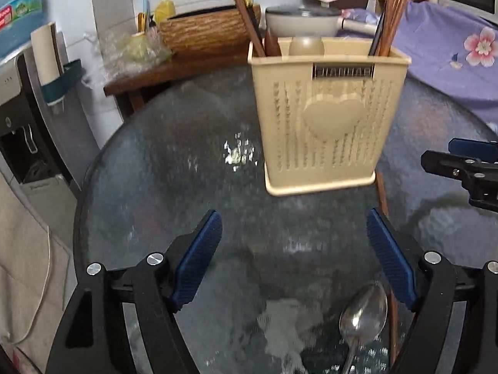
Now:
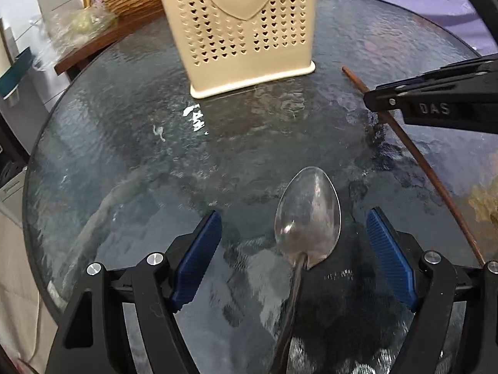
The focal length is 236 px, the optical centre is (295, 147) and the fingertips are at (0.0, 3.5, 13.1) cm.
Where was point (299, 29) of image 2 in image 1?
[370, 150]
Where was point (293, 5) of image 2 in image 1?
[371, 130]
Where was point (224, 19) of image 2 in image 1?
[311, 138]
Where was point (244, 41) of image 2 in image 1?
[324, 156]
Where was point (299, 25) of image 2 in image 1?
[371, 147]
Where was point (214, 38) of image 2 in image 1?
[299, 151]
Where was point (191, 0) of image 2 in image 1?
[287, 118]
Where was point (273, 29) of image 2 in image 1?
[350, 149]
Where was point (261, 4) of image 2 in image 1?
[346, 129]
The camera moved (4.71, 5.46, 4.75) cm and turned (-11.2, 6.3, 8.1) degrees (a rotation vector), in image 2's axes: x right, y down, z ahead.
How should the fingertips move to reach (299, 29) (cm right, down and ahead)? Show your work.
Match in image 1: (370, 150)
Lens distortion: too large to triangulate
Depth by eye ≈ 20.1 cm
Right of the camera ≈ 0.4 cm
Down from the camera ≈ -11.0 cm
From the fingertips = (right, down, depth) − fingertips = (0.4, -11.0, 20.1) − (0.0, 3.5, 13.1) = (0.4, -14.5, 7.0) cm
Would the fingertips close on that exact spot? no
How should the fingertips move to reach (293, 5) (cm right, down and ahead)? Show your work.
Match in image 1: (371, 130)
Lens distortion: too large to triangulate
Depth by eye ≈ 17.9 cm
Right of the camera ≈ -0.2 cm
Down from the camera ≈ -12.4 cm
From the fingertips = (right, down, depth) − fingertips = (-0.2, -12.4, 17.9) − (0.0, 3.5, 13.1) = (-0.2, -15.9, 4.8) cm
Would the fingertips close on that exact spot? no
